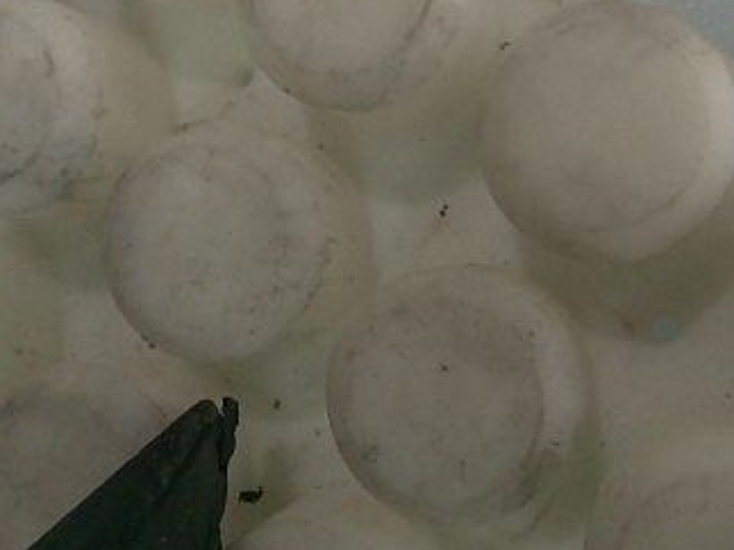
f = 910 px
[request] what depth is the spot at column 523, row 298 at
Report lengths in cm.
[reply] approx. 8.8 cm
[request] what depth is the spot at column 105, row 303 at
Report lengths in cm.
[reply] approx. 12.2 cm
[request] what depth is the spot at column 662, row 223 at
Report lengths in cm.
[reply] approx. 8.2 cm
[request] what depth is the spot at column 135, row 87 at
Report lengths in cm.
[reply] approx. 11.1 cm
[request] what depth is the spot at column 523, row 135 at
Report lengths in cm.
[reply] approx. 8.6 cm
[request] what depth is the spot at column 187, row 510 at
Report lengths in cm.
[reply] approx. 9.5 cm
